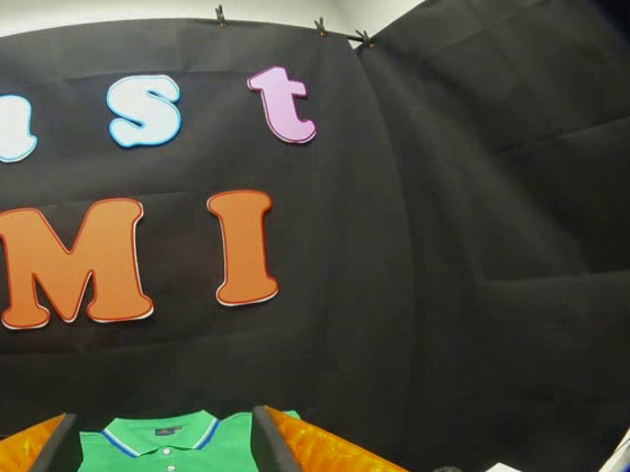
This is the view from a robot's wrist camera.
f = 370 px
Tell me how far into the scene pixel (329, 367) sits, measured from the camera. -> 96.1 centimetres
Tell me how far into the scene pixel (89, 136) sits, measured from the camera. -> 76.4 centimetres
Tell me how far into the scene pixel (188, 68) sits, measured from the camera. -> 91.7 centimetres
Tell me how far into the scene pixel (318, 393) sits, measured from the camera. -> 94.0 centimetres
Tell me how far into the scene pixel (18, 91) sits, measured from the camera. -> 69.6 centimetres
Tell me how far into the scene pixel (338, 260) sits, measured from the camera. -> 101.2 centimetres
